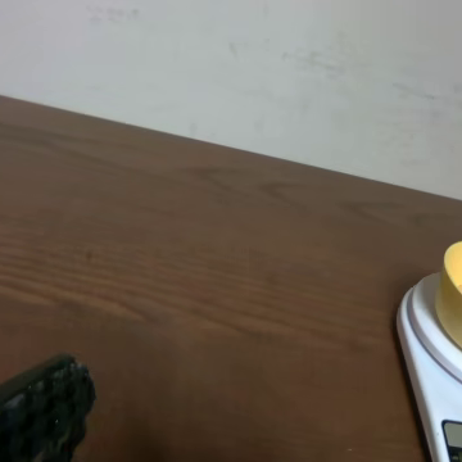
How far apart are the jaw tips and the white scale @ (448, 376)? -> About 0.248 m from the white scale @ (448, 376).
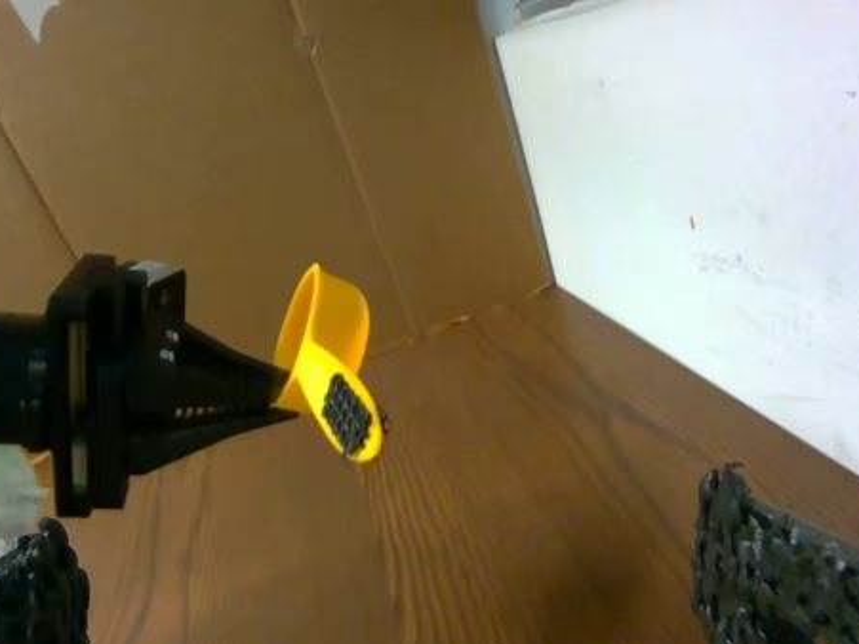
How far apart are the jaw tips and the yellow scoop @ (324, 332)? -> About 0.155 m from the yellow scoop @ (324, 332).
